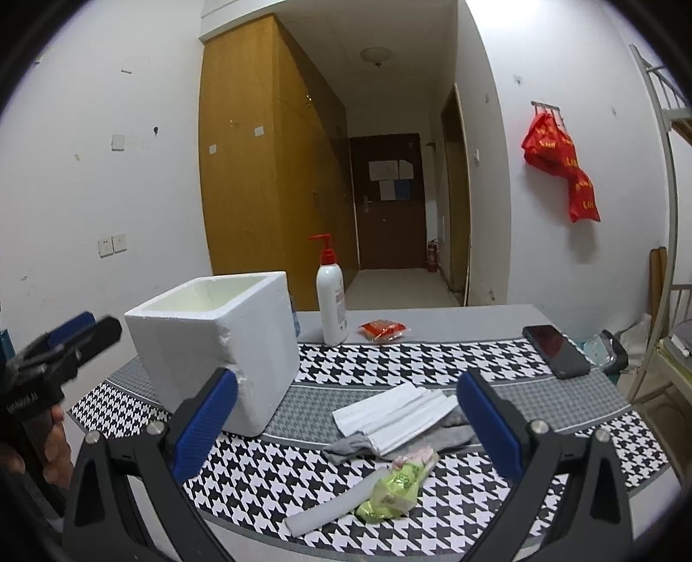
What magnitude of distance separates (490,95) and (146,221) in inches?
78.94

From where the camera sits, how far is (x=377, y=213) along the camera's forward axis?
149.00 inches

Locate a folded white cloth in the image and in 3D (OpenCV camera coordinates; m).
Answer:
(394, 415), at (0.054, 0.137, 0.274)

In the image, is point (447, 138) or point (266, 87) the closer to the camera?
point (266, 87)

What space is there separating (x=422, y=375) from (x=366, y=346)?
0.419 ft

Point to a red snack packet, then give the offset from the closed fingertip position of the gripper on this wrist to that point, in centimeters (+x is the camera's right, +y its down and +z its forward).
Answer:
(383, 331), offset (6.5, 3.0, 34.1)

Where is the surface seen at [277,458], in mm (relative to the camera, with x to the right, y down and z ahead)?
(-77, 181, 245)

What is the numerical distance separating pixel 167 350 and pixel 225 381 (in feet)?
0.71

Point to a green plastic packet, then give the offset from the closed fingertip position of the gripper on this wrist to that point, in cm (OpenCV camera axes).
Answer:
[396, 489], offset (3.9, 12.0, 3.9)

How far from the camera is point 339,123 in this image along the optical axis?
2.92 metres

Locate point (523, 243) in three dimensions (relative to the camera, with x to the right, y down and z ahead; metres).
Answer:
(0.925, -0.267, 1.142)

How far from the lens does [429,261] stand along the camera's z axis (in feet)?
12.00

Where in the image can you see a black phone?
[556,350]

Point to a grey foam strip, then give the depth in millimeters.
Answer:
(329, 512), 173 millimeters

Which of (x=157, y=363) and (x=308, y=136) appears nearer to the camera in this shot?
(x=157, y=363)

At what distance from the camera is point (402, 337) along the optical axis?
48.7 centimetres

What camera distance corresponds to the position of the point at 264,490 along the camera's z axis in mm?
202

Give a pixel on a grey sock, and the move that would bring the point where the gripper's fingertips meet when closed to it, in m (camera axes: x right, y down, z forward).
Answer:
(359,445), offset (0.012, 0.117, 0.107)

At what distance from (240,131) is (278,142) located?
27.4 centimetres

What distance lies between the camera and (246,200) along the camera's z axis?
4.826ft

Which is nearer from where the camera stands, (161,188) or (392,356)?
(392,356)

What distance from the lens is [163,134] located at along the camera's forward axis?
1.07 metres

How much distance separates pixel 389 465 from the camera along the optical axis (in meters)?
0.23
